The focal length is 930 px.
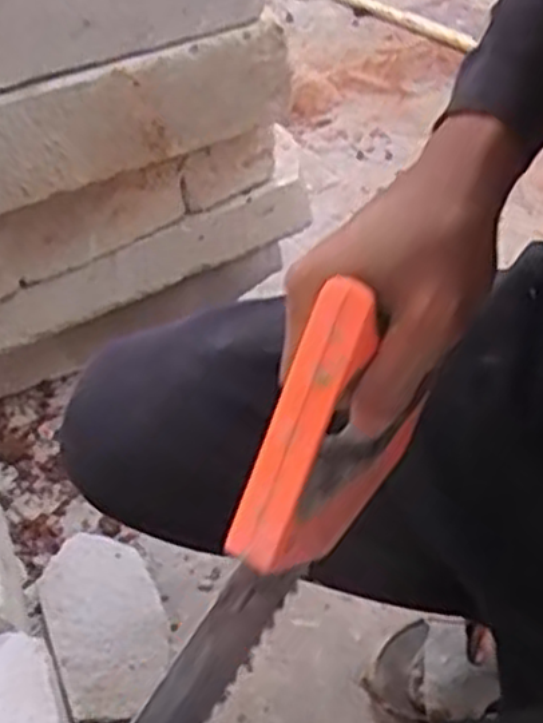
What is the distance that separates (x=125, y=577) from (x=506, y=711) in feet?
1.16

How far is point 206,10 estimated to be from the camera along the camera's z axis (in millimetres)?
843

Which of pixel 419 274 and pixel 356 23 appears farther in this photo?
pixel 356 23

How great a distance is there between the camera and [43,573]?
0.85 metres

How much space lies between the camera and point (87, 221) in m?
0.92

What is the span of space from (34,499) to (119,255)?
0.878ft

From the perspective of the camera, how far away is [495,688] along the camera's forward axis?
0.71 metres

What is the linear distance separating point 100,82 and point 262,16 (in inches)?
6.73

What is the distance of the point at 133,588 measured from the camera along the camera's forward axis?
0.84 meters

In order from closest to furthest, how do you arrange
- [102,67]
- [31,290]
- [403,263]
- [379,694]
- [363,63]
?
1. [403,263]
2. [379,694]
3. [102,67]
4. [31,290]
5. [363,63]

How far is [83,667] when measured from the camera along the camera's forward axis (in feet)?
2.53

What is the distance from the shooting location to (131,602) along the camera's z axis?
0.83 metres

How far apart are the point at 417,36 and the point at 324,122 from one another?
0.39m

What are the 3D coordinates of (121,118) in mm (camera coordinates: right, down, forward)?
(-140, -225, 884)

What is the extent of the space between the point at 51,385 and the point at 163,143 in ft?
1.07

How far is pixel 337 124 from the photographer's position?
1.56 m

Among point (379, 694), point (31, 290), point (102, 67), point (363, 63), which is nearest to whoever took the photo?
point (379, 694)

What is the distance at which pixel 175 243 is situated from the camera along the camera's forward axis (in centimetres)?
102.3

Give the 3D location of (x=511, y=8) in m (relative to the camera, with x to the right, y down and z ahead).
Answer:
(0.109, -0.159, 0.436)

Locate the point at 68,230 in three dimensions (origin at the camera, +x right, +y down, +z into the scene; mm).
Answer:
(-197, -127, 915)

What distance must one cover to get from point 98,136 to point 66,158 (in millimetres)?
38

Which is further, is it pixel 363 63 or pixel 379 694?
pixel 363 63

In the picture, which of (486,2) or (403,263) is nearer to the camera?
(403,263)
